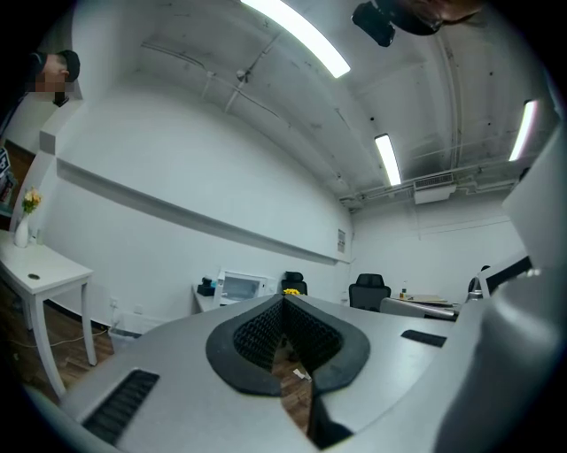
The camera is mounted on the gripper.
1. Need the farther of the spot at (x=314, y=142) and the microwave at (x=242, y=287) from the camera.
The spot at (x=314, y=142)
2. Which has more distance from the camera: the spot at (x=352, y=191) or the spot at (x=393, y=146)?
The spot at (x=352, y=191)
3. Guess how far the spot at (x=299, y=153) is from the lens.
Around 224 centimetres
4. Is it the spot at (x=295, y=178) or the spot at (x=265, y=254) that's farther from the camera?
The spot at (x=295, y=178)
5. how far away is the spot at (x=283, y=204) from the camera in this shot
Around 203 centimetres
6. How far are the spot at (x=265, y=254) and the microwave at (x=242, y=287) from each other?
Around 79 centimetres
